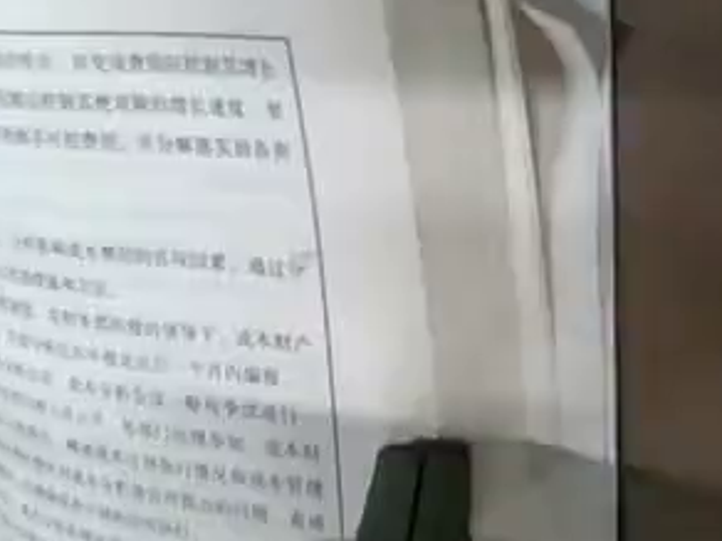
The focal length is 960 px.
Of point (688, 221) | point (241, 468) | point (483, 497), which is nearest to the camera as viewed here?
point (688, 221)

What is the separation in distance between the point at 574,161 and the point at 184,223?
0.072 metres

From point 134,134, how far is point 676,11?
9.5cm

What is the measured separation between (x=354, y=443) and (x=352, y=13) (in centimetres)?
7.3

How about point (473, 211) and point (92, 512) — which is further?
point (92, 512)

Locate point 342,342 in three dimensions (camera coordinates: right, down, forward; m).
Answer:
(-0.003, 0.011, 0.163)

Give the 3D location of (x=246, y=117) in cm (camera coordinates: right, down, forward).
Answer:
(-1.8, -2.5, 15.6)

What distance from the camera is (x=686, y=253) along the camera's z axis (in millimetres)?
128

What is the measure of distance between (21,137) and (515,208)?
99mm

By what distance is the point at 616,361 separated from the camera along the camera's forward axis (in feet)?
0.464

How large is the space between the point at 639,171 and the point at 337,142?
1.85 inches

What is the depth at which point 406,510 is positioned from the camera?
0.435 ft

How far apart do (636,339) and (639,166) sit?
0.026 metres

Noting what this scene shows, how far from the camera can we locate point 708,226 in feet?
0.407

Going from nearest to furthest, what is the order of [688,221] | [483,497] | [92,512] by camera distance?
1. [688,221]
2. [483,497]
3. [92,512]

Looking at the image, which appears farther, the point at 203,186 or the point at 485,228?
the point at 203,186

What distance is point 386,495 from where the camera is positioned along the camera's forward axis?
0.137 meters

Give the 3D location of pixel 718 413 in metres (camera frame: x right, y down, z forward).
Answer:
(0.050, 0.020, 0.133)

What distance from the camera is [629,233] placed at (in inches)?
5.22

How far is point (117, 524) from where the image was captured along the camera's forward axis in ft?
0.686

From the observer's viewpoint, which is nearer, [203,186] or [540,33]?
[540,33]

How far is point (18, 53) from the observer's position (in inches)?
7.04

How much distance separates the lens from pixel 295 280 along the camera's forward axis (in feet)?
0.535
